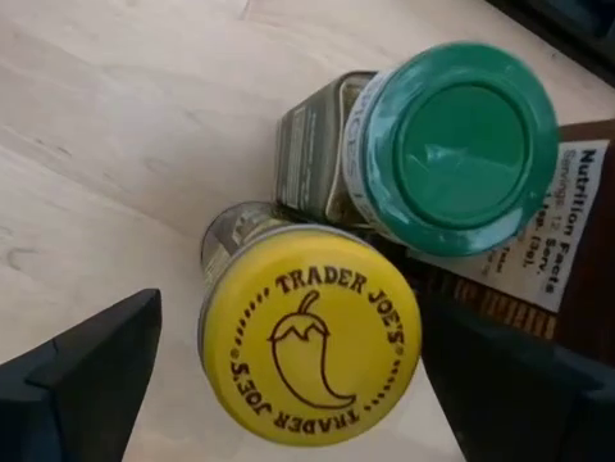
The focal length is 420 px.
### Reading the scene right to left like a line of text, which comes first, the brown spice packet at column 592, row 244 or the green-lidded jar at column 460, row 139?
the brown spice packet

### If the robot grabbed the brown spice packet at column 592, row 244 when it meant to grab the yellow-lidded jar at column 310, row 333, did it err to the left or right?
right

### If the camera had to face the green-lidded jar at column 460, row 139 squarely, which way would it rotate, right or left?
right

